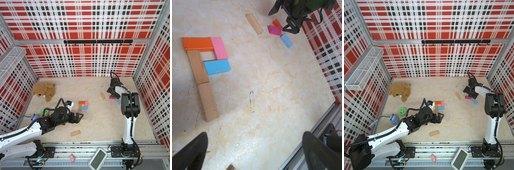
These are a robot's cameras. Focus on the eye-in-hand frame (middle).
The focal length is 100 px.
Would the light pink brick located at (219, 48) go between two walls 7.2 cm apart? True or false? true
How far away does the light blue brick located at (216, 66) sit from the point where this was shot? 23.4 cm
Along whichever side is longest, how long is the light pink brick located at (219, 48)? 6.1 cm
